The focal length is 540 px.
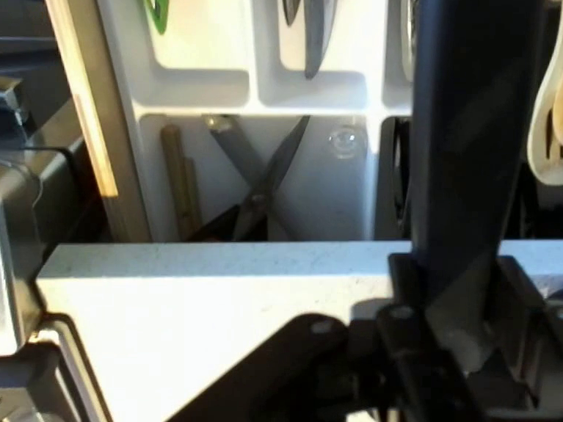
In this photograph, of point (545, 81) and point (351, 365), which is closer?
point (351, 365)

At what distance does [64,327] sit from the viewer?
386 millimetres

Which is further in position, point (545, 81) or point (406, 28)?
point (406, 28)

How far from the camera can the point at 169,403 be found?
1.443ft

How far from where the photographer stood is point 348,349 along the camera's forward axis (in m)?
0.114

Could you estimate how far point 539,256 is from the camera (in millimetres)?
364

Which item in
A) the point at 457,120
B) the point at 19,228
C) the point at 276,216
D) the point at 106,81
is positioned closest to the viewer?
the point at 457,120

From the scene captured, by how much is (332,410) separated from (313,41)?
1.094 feet

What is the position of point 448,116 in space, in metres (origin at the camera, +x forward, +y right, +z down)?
(0.134, 0.043, -0.024)

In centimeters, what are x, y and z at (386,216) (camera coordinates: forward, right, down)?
(47.5, 9.4, 0.5)

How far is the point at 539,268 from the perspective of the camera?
0.355 m

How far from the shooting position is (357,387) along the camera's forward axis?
11.8 centimetres

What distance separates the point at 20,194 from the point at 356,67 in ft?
0.812

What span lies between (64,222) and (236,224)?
0.131 meters

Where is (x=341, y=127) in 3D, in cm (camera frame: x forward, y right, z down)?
(44.6, 5.0, -6.9)

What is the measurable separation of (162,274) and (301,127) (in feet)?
0.543

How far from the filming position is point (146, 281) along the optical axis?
1.203ft

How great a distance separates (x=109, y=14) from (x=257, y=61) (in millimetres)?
100

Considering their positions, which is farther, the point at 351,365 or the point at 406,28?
the point at 406,28

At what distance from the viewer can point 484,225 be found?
147mm

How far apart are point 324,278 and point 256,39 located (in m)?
0.176

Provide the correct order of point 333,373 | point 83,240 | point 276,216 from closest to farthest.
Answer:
point 333,373 < point 83,240 < point 276,216

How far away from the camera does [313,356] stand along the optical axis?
0.107 metres
